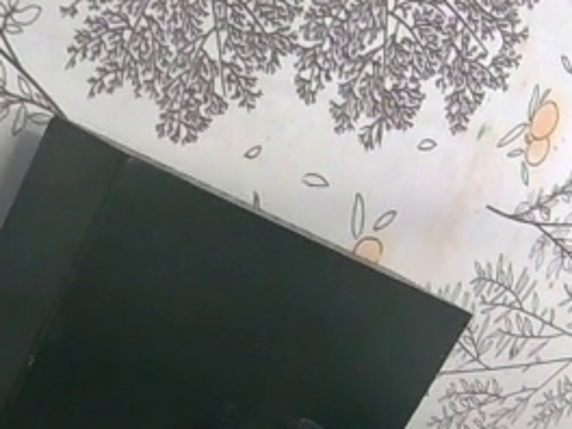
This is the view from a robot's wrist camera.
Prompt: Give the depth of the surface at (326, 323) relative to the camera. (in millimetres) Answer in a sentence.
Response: In this image, the depth of the surface at (326, 323) is roughly 164mm.

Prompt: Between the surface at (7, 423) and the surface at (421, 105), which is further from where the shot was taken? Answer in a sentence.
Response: Of the surface at (421, 105) and the surface at (7, 423), the camera is farther from the surface at (421, 105).

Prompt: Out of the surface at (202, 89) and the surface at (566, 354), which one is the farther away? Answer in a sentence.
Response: Comparing the surface at (566, 354) and the surface at (202, 89), the more distant object is the surface at (566, 354).

